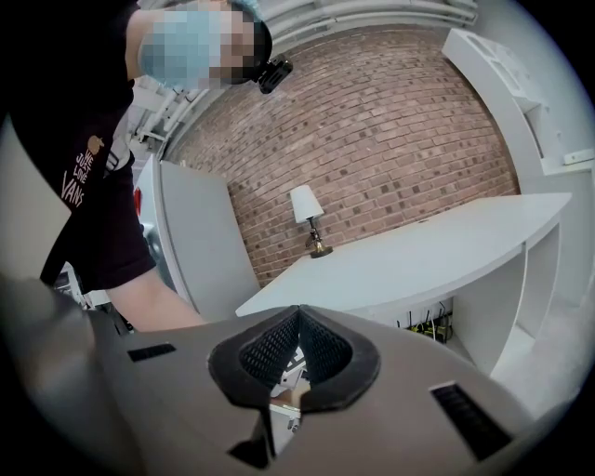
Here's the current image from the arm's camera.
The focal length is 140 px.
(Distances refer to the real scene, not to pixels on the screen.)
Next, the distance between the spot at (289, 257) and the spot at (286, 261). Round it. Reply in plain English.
About 4 cm apart.

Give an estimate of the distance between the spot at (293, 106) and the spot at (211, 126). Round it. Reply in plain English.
92 cm or so.

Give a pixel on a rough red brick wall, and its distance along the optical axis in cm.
(400, 139), 63 cm

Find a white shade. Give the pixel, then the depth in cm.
(308, 214), 71 cm

